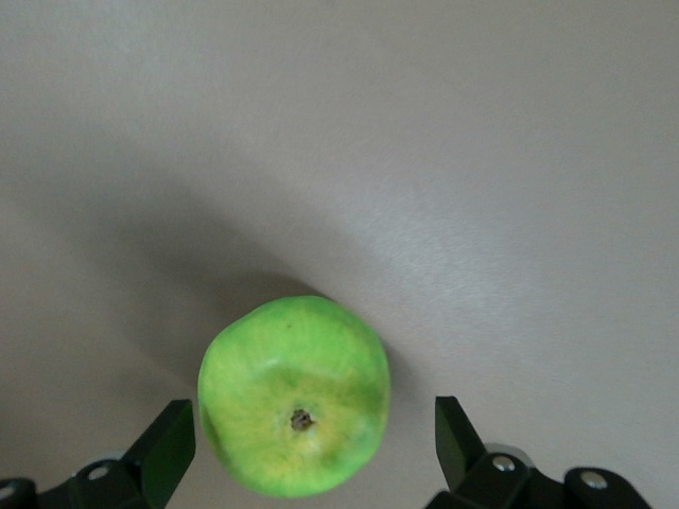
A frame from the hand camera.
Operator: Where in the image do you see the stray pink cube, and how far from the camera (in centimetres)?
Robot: I can't find the stray pink cube in this picture.
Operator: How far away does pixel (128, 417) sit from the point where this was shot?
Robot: about 20.6 centimetres
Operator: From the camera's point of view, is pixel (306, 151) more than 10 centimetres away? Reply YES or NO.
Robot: YES
